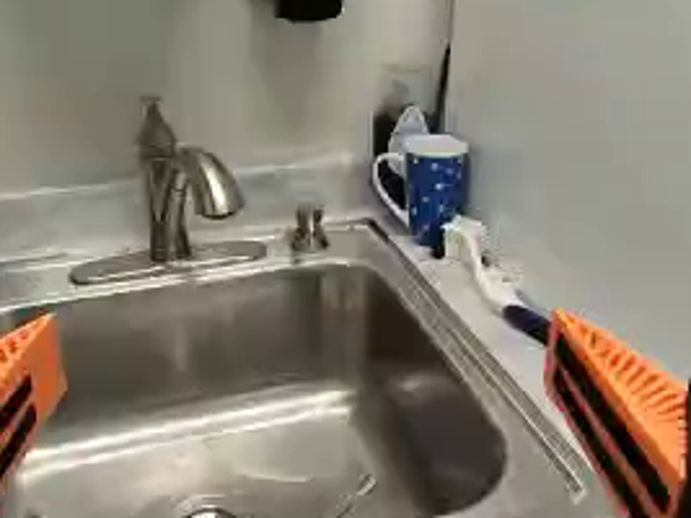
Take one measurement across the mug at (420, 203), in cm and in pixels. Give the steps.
Actual size ≈ 14.8 cm
Edge pixels: (420, 135), (420, 242)
Apparent size = 242 - 135 = 107 px
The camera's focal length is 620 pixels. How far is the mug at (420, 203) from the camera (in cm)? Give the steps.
Depth = focal length * actual size / apparent size = 620 * 14.8 / 107 = 85.8 cm
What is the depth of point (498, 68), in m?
0.772
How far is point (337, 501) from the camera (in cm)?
74.2
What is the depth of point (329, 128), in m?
0.946
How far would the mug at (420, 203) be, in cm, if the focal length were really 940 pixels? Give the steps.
Depth = focal length * actual size / apparent size = 940 * 14.8 / 107 = 130.0 cm
